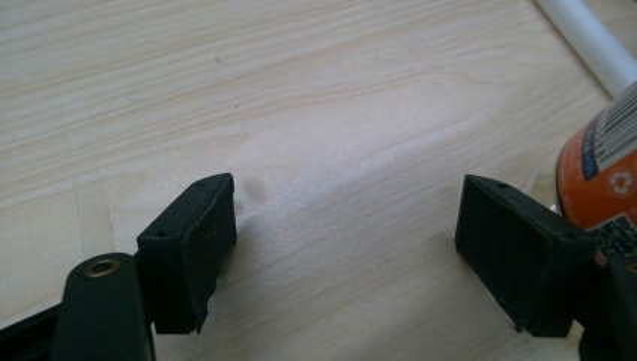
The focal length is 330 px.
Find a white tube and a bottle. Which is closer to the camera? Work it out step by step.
White tube: at (612, 63), depth ≈ 13.6 cm
Bottle: at (582, 184), depth ≈ 7.1 cm
Depths: 7.1 < 13.6
Answer: bottle
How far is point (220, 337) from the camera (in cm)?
9.1
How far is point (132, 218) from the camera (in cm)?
10.8
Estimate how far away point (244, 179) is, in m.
0.115
